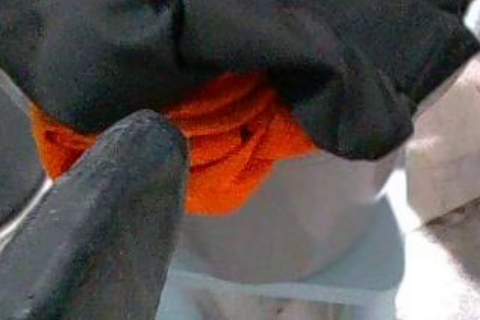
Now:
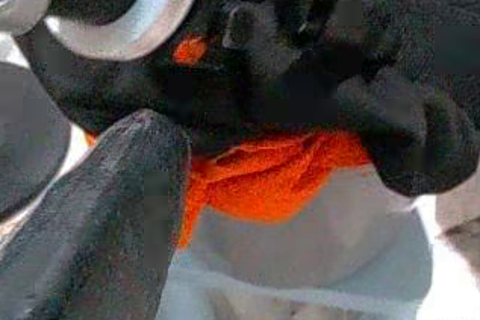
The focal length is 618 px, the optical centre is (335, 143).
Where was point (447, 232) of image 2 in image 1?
[428, 224]
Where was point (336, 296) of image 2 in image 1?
[312, 288]
